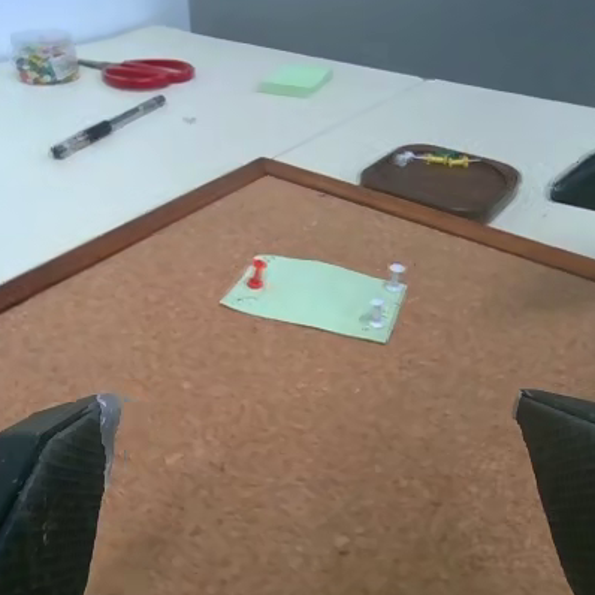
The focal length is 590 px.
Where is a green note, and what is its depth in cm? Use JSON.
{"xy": [308, 293], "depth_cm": 26.9}
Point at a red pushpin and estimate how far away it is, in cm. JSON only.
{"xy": [256, 280], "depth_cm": 27.3}
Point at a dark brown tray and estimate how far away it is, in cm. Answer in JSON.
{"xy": [479, 190], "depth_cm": 37.0}
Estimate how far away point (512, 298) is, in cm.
26.9
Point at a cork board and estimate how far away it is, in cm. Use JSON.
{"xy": [325, 537], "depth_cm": 17.2}
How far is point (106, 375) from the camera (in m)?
0.23
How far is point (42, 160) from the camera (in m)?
0.43
